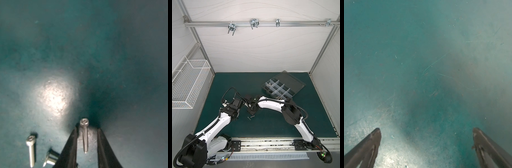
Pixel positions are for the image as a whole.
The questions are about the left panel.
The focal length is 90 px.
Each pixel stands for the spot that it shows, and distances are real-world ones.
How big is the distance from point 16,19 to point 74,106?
8.9cm

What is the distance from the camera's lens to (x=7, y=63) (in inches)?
3.48

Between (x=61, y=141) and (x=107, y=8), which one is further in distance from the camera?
(x=61, y=141)

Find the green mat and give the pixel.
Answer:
(6, 58)

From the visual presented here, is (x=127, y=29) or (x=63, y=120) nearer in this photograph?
(x=127, y=29)

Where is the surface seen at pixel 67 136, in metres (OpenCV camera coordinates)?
(-0.018, 0.053, 0.102)

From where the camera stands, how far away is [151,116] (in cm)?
9.2

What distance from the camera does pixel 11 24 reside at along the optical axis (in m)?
0.081

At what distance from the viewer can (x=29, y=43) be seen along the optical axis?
0.083 meters

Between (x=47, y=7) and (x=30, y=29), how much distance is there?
0.075ft

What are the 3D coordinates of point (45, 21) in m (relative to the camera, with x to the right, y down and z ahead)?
(-0.033, -0.049, 0.079)

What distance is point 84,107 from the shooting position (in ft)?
0.306

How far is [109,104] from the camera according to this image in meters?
0.091

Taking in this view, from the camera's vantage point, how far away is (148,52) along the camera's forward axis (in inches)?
3.13

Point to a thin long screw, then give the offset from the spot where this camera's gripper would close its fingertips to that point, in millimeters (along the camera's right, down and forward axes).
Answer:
[85, 136], offset (1, 2, 2)

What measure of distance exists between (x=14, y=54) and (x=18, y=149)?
3.83 inches

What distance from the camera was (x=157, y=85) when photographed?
0.085 metres

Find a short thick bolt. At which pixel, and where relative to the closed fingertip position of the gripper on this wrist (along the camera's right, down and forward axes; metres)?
[50,159], offset (-0.036, 0.027, 0.007)

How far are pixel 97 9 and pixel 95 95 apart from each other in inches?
2.73
